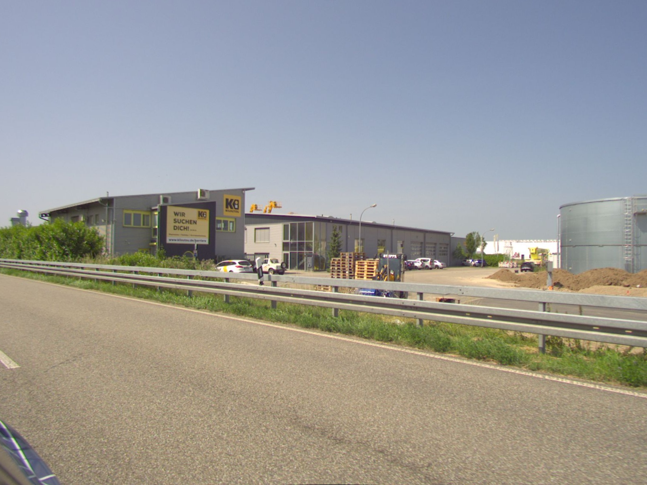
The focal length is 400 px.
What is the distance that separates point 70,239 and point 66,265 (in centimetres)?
421

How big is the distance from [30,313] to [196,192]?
28419 millimetres

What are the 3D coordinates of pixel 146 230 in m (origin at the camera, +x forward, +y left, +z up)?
(34.00, 14.69, 0.99)

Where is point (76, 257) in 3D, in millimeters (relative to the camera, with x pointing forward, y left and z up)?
(22492, 13535, -807)

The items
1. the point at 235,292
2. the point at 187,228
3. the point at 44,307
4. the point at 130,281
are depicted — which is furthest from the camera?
the point at 187,228

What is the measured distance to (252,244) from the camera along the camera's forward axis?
182 feet

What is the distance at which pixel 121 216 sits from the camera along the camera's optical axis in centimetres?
3266

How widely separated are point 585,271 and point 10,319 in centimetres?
3692

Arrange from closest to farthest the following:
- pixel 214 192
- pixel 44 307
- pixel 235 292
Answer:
pixel 235 292 → pixel 44 307 → pixel 214 192

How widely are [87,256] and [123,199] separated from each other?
984 cm

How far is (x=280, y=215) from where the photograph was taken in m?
51.7

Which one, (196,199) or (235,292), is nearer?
(235,292)

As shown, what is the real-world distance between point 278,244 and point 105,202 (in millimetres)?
22718

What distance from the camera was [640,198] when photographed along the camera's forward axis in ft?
98.2

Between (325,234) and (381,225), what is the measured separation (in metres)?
12.7

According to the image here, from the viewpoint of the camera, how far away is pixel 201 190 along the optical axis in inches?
1462

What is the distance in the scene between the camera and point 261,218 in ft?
179

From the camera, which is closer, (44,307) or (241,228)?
(44,307)

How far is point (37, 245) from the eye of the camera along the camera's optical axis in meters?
28.1

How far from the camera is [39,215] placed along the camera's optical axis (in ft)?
143

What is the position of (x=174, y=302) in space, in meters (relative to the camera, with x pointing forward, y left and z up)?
(11.40, 4.17, -1.62)

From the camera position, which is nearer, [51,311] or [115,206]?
[51,311]

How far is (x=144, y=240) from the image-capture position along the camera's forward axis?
111 feet
